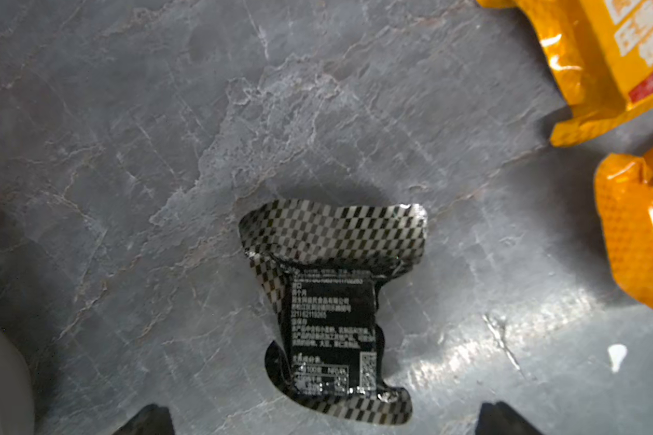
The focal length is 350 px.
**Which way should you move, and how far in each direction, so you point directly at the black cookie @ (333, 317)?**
Move 0.4 centimetres right and 0.0 centimetres up.

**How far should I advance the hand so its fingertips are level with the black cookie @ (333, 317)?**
Around 3.7 centimetres forward.

